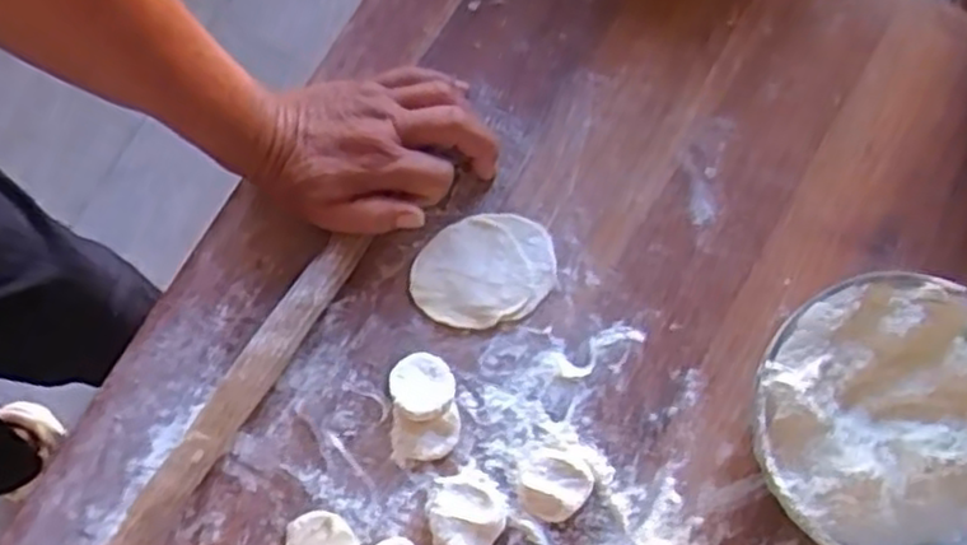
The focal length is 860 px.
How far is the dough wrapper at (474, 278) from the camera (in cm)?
50.5
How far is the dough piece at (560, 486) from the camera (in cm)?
47.4
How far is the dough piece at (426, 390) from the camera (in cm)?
48.7
